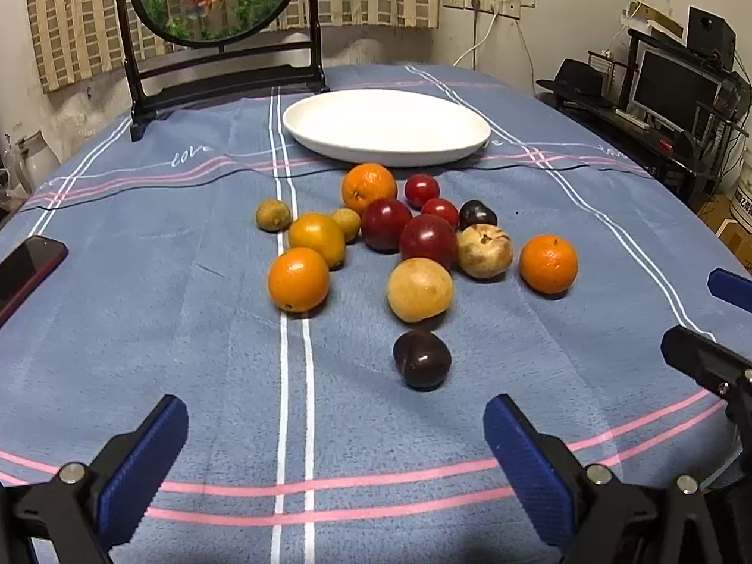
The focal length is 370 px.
In terms of depth, which comes first from the camera: the tan fruit located at (418, 284) or the phone located at (38, 257)?
(1) the tan fruit
(2) the phone
1
How wide is the tan fruit located at (418, 284) from the gripper's point of view?
(1) 1.5 in
(2) 0.8 in
1
